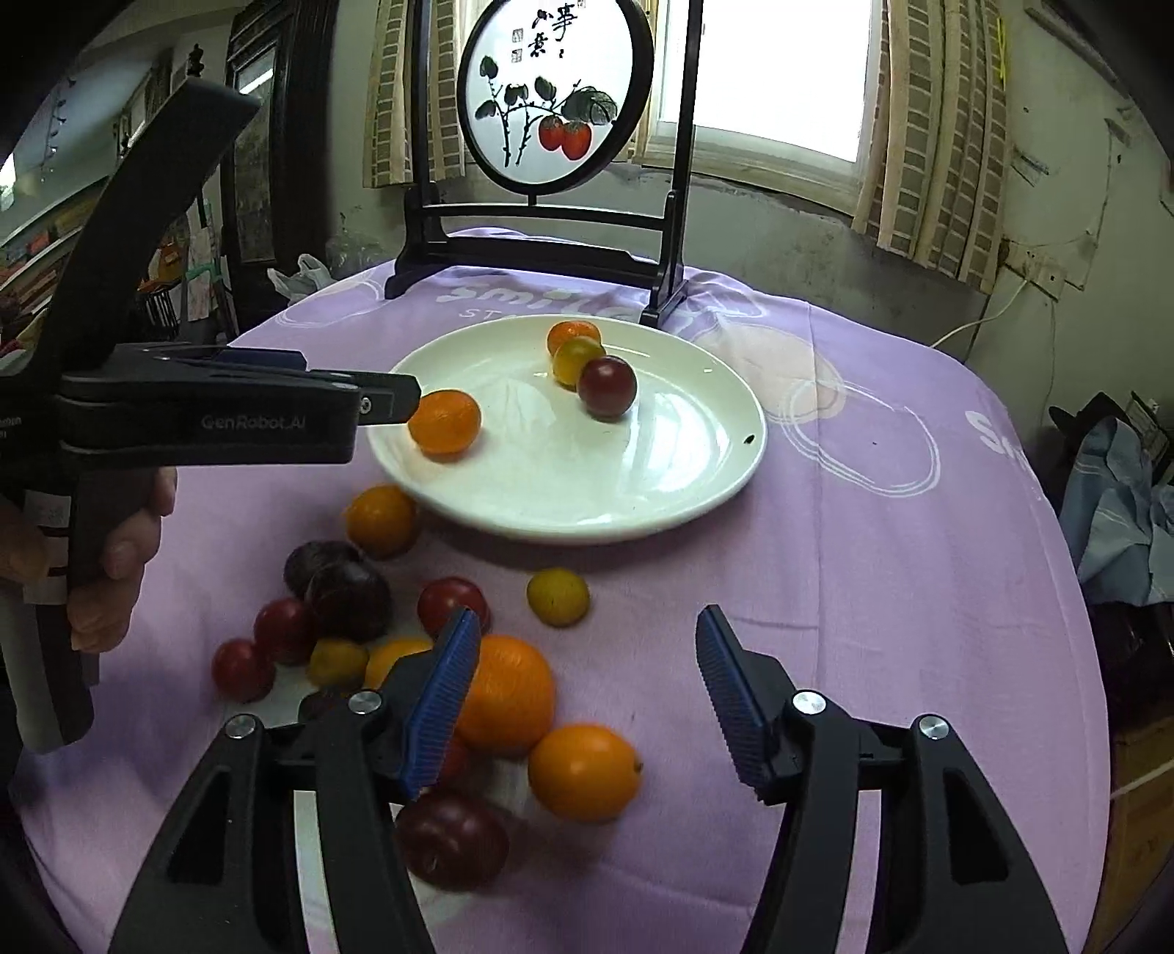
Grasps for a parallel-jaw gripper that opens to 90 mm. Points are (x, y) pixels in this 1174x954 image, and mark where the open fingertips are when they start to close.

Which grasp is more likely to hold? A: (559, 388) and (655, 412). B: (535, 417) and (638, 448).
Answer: A

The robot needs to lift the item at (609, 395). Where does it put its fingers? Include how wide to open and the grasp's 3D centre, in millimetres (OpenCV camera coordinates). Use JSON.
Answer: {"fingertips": [[562, 398], [649, 404]], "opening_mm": 60, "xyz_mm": [11, -68, 305]}

